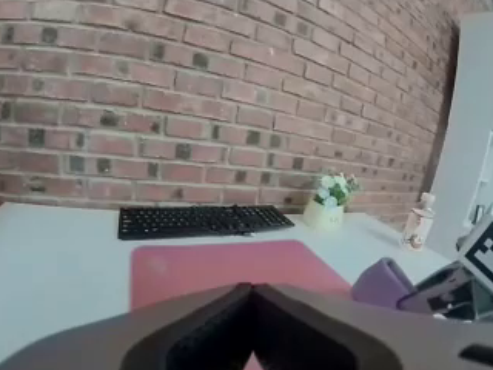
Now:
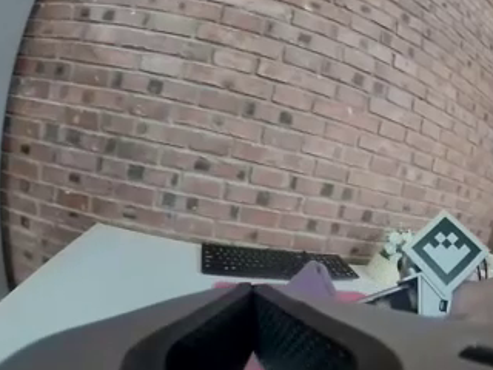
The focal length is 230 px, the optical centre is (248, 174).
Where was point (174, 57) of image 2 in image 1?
[70, 0]
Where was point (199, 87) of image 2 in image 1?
[99, 30]
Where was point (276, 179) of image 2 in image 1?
[195, 129]
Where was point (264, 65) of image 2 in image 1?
[172, 2]
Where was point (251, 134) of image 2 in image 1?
[163, 80]
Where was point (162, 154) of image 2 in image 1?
[63, 112]
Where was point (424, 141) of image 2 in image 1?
[352, 85]
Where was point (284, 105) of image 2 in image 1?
[197, 46]
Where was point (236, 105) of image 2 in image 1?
[142, 48]
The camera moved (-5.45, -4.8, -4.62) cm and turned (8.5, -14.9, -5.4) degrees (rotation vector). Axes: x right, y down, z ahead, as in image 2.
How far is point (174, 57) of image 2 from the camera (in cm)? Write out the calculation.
Same point in image 1: (70, 0)
Lens distortion: too large to triangulate
Estimated depth: about 55.1 cm
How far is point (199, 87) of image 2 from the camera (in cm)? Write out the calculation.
Same point in image 1: (99, 30)
Lens distortion: too large to triangulate
Estimated depth: about 57.6 cm
